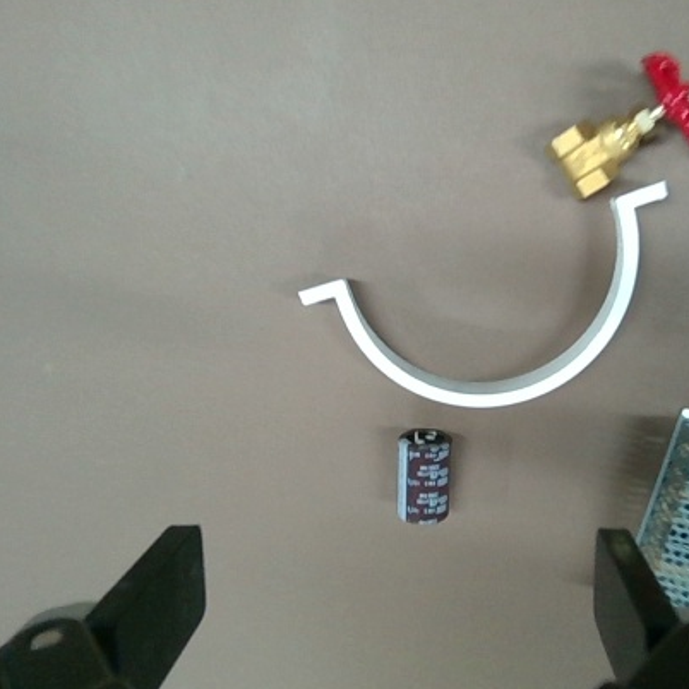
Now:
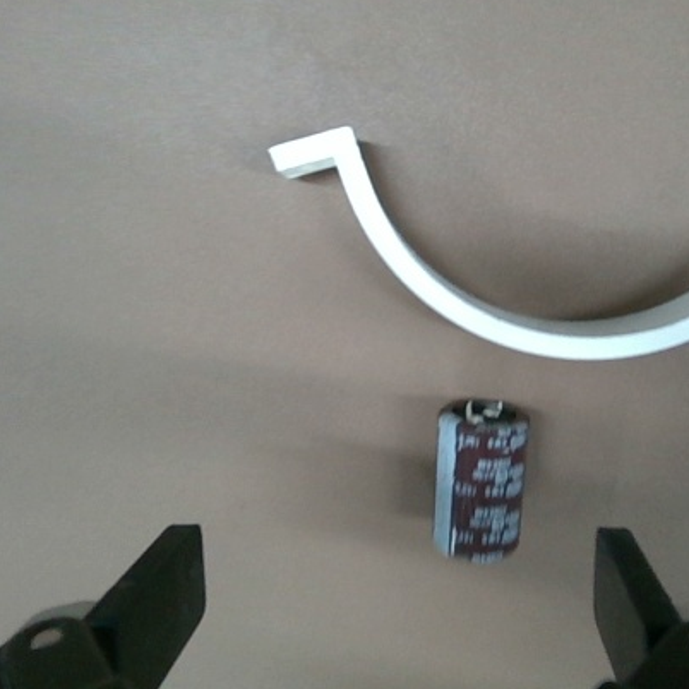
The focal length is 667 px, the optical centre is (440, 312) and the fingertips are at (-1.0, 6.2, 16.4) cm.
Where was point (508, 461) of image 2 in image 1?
[438, 466]
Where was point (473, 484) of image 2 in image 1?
[418, 479]
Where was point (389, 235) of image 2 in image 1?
[366, 340]
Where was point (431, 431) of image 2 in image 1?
[394, 447]
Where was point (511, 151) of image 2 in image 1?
[438, 284]
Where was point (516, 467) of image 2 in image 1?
[443, 469]
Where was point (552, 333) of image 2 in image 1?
[461, 392]
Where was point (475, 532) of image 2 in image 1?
[420, 507]
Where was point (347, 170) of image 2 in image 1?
[341, 302]
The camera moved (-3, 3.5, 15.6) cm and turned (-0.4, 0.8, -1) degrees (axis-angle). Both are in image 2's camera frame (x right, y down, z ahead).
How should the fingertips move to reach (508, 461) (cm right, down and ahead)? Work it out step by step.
In image 1: (438, 466)
Lens distortion: small
With the camera's turn undone = (438, 466) rotated by (0.4, -0.8, 1) degrees = (426, 461)
Disparity in x = 426 - 508 = -82 px
Pixels from centre = 426 - 440 = -14 px
Depth = (focal length * move right - pixels from centre * move ahead) / disparity = (667 * (-3) - (-14) * 15.6) / (-82) = (-2001 - (-218.4)) / (-82) = -1782.6 / (-82) = 21.7 cm
Right of the camera = (x - centre x) * depth / focal length = (508 - 440) * 21.7 / 667 = 2.2 cm
Down from the camera = (y - centre y) * depth / focal length = (461 - 312) * 21.7 / 667 = 4.8 cm
Offset = (right, down, depth) - fingertips = (2.2, 4.8, 21.7) - (-1.0, 6.2, 16.4) = (3.2, -1.4, 5.3) cm
If I closed now, would that point be between the fingertips? no
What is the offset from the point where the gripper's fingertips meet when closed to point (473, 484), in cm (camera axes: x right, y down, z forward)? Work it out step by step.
In image 1: (418, 479)
Lens distortion: small
With the camera's turn undone = (418, 479) rotated by (0.4, -0.8, 1) degrees = (406, 474)
Disparity in x = 406 - 473 = -67 px
Pixels from centre = 406 - 440 = -34 px
Depth = (focal length * move right - pixels from centre * move ahead) / disparity = (667 * (-3) - (-34) * 15.6) / (-67) = (-2001 - (-530.4)) / (-67) = -1470.6 / (-67) = 21.9 cm
Right of the camera = (x - centre x) * depth / focal length = (473 - 440) * 21.9 / 667 = 1.1 cm
Down from the camera = (y - centre y) * depth / focal length = (484 - 312) * 21.9 / 667 = 5.6 cm
Offset = (right, down, depth) - fingertips = (1.1, 5.6, 21.9) - (-1.0, 6.2, 16.4) = (2.1, -0.6, 5.5) cm
If I closed now, would that point be between the fingertips? no
